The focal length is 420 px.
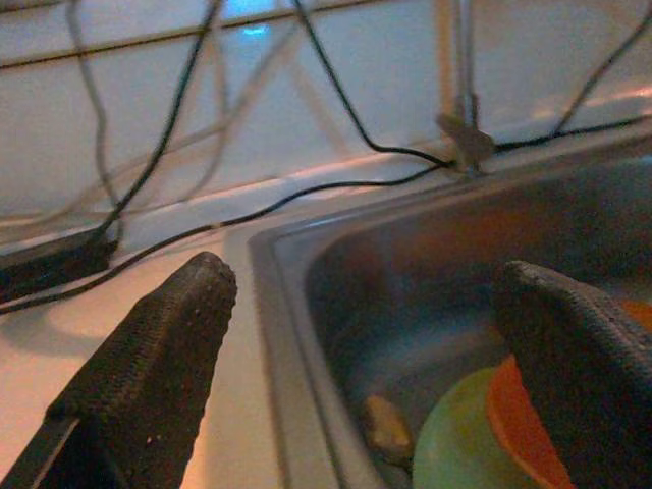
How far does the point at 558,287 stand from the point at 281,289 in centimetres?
26.3

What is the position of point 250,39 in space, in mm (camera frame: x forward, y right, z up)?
(399, -77, 204)

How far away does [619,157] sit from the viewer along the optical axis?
0.449 m

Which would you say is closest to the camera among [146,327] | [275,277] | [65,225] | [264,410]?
[146,327]

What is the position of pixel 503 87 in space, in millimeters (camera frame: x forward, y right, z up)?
(491, 212, 194)

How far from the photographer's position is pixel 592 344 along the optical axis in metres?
0.067

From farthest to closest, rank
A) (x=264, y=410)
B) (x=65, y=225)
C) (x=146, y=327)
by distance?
1. (x=65, y=225)
2. (x=264, y=410)
3. (x=146, y=327)

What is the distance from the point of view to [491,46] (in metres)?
0.465

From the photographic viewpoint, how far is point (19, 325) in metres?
0.349

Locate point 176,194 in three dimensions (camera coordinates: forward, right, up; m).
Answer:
(0.450, -0.167, 0.059)

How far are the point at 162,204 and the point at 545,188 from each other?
418 mm

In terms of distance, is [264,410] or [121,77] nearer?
[264,410]

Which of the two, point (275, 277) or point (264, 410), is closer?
point (264, 410)

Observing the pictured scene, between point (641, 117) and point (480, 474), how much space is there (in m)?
0.512

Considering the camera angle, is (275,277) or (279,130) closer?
(275,277)

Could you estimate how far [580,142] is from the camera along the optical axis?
0.505m

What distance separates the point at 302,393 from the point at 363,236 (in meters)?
0.219

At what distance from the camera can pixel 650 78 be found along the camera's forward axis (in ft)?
1.752

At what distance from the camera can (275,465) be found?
178 mm

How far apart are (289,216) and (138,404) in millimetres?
400

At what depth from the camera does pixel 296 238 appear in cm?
40.5

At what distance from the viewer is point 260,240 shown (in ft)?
1.349

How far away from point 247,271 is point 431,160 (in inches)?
10.21
